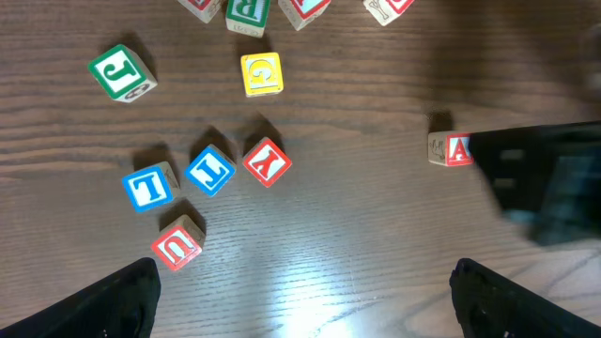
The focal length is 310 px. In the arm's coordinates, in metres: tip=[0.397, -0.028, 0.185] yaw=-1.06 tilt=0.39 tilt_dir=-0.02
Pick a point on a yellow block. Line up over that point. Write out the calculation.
Yellow block: at (261, 69)
Going straight down, the gripper lands at: (261, 186)
Offset right in the picture ≈ 0.000 m
Offset up in the picture ≈ 0.094 m
Picture right, in the arm's axes = (cos(yaw), sin(yaw)) = (cos(-1.06), sin(-1.06)) = (0.489, -0.872)
Picture up, in the arm's axes = (-sin(yaw), cos(yaw)) = (0.872, 0.489)
Move = offset right · picture right + offset up · picture up = 0.000 · (0.489, -0.872) + 0.094 · (0.872, 0.489) = (0.082, 0.046) m
Target = tip + move = (0.397, -0.028) + (0.082, 0.046) = (0.479, 0.018) m
Distance to move = √(0.082² + 0.046²) = 0.094 m
Already lined up (within 0.02 m)? 0.094 ≥ 0.02, so no
